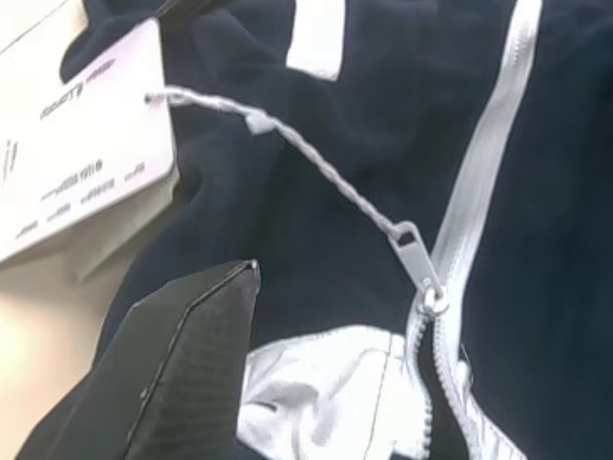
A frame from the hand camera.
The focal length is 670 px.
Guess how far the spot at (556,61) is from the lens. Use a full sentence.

From the viewpoint of this photo, the spot at (556,61) is 267 mm away.

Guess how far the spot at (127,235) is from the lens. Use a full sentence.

From the viewpoint of this photo, the spot at (127,235) is 251 mm away.

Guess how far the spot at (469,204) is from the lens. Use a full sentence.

From the viewpoint of this photo, the spot at (469,204) is 248 mm away.

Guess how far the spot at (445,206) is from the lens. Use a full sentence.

From the viewpoint of this photo, the spot at (445,206) is 248 mm away.

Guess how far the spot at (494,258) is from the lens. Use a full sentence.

From the viewpoint of this photo, the spot at (494,258) is 236 mm away.

